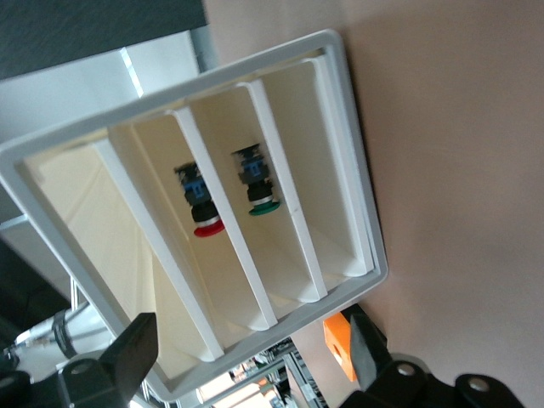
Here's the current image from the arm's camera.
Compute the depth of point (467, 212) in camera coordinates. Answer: 25.2 centimeters
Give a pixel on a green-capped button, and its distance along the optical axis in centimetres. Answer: (259, 189), 37.7 centimeters
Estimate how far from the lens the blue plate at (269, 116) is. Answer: Not visible
